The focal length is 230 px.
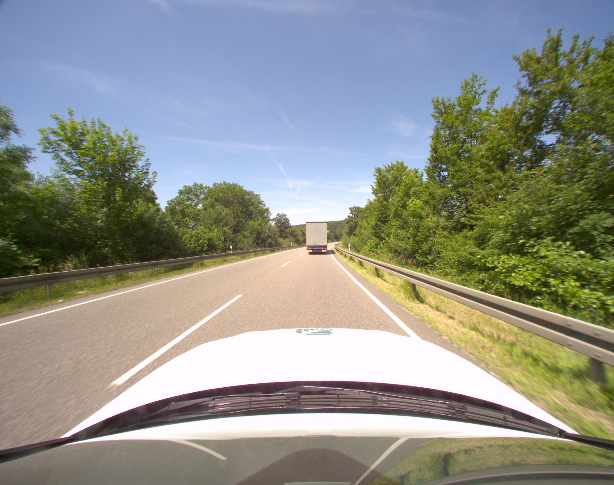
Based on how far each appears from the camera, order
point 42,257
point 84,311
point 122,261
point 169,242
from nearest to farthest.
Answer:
point 84,311
point 42,257
point 122,261
point 169,242

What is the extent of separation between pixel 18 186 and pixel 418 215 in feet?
58.4

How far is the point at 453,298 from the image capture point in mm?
4109

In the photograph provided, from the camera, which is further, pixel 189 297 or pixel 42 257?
pixel 42 257

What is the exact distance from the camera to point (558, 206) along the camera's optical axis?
18.6ft

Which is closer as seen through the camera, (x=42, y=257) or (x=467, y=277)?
(x=467, y=277)

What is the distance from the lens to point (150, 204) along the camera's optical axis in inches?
699

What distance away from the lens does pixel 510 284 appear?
515cm

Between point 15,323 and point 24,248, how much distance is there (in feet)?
21.0

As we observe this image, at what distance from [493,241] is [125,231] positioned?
60.1 feet

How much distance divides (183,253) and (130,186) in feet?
16.9

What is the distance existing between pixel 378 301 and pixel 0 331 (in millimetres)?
7395

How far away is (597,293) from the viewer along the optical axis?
4221 millimetres

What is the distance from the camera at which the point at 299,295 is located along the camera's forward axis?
6.62m

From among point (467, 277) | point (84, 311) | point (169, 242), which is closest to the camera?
point (84, 311)

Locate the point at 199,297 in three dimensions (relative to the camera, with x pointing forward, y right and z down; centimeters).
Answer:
(644, -313, 156)

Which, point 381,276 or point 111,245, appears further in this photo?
point 111,245

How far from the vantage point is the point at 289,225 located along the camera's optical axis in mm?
76694

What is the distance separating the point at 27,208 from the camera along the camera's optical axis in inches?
364

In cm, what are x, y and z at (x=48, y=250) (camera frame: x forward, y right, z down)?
(899, -1027, 36)

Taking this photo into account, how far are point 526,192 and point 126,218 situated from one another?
18.9 m

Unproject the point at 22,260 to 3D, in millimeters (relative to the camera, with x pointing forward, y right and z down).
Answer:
(7810, -9816, 654)

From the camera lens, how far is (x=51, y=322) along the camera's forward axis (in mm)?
4522
